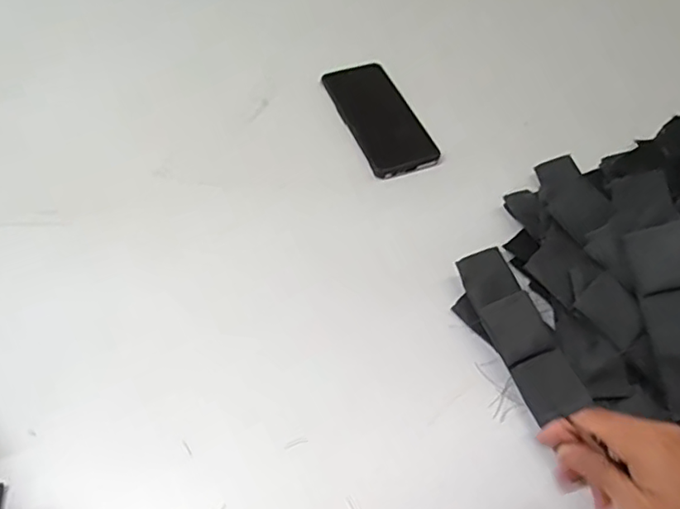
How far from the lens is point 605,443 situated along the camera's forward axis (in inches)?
13.18

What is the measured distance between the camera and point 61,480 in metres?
0.429

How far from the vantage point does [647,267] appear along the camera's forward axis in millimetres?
472

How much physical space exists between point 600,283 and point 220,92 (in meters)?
0.463

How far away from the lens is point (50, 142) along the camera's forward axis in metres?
0.619

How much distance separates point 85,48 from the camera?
2.367ft

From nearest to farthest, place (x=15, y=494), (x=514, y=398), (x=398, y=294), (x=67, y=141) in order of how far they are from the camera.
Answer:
(x=15, y=494) → (x=514, y=398) → (x=398, y=294) → (x=67, y=141)

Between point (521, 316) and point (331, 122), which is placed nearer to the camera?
point (521, 316)

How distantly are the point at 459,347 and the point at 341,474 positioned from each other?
0.486 ft

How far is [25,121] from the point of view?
0.631 meters

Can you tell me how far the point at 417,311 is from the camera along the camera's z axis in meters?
0.522

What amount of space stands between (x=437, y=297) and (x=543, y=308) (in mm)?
94

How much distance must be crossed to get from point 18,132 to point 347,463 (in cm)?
48.3

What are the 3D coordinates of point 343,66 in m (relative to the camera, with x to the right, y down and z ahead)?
(0.005, -0.230, 0.719)

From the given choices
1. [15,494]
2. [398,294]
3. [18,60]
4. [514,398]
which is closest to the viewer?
[15,494]

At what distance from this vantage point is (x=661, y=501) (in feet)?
1.006

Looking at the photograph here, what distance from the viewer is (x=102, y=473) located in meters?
0.434

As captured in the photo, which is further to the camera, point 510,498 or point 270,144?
point 270,144

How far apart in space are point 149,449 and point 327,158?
13.27 inches

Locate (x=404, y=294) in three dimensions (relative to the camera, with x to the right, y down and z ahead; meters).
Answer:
(0.058, 0.036, 0.530)

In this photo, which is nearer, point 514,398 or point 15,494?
point 15,494

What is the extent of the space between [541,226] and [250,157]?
304 mm

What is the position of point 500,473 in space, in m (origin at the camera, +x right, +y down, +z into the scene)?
(0.120, 0.164, 0.443)
